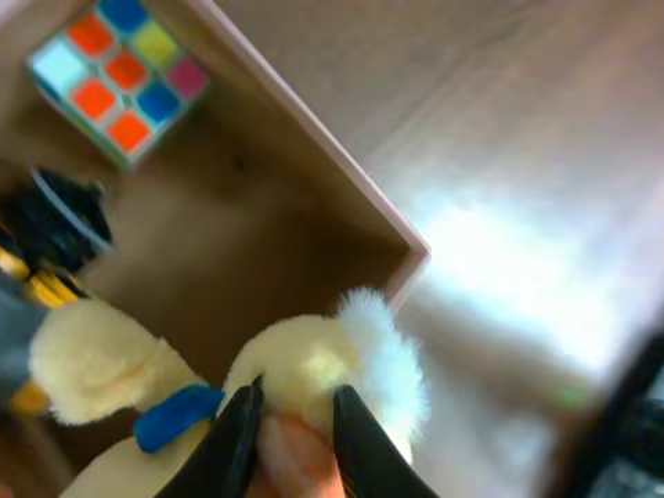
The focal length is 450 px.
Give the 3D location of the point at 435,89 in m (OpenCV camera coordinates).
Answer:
(0.075, -0.118, 0.338)

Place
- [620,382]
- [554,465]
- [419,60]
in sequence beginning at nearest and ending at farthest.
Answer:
[419,60] → [554,465] → [620,382]

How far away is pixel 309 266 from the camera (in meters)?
0.292

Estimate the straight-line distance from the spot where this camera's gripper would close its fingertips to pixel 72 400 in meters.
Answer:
0.070

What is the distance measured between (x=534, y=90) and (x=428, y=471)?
316mm

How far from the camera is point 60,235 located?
0.192 meters

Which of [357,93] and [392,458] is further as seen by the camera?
[357,93]

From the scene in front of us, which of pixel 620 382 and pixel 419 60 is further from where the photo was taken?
pixel 620 382

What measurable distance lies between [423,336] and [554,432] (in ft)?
0.548

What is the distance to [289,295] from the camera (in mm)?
286

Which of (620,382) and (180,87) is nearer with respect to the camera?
(180,87)

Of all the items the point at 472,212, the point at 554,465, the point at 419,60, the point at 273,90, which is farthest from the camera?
the point at 554,465

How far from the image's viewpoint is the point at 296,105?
18.7cm

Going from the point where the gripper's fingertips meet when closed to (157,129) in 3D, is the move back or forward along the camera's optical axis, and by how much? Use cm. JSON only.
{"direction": "forward", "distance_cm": 10.4}

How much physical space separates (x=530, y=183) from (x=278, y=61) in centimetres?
23.0

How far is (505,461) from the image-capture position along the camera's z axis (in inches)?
14.70

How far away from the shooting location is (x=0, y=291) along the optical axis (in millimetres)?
159

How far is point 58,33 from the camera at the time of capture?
0.181 metres

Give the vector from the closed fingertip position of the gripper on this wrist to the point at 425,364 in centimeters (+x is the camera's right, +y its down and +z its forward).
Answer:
(7.6, 5.1, 24.2)

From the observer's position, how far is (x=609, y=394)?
0.430 m

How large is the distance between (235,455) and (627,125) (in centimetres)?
49.3

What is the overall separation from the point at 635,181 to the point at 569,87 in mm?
119

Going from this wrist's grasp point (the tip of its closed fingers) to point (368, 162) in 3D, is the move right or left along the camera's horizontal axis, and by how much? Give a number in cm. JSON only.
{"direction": "right", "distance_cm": 3.2}

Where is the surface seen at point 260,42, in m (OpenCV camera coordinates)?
(-0.045, -0.130, 0.278)

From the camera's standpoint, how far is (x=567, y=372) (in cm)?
40.4

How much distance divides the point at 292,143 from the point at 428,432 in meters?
0.243

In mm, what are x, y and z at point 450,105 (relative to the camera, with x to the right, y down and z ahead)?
(88, -108, 344)
